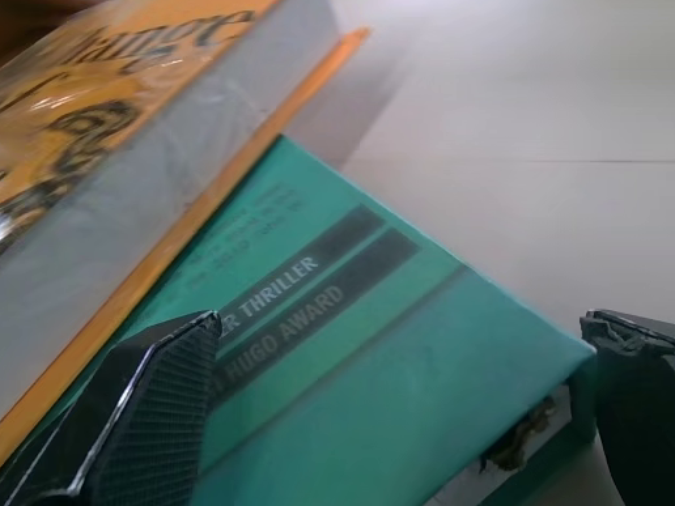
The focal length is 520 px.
In this picture, how far from the camera is the yellow-orange book at x=84, y=158? Use inches.
5.0 in
In this picture, how far from the camera is the teal book at x=372, y=392? Use inches.
3.3 in
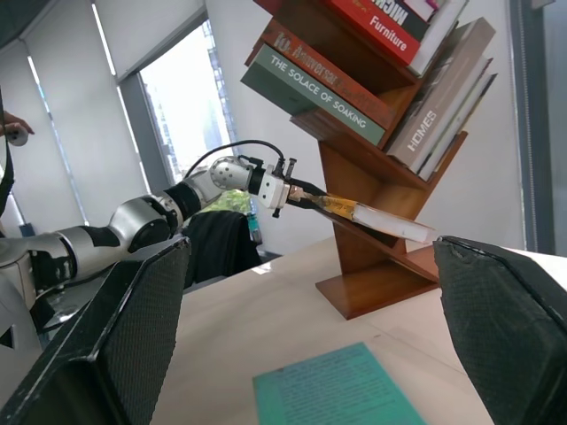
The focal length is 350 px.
In this picture, how far from the camera is the book at x=372, y=216? Use inches.
18.7 in
In this picture, how far from the camera is the spot at pixel x=531, y=95? Use inches.
32.3 in
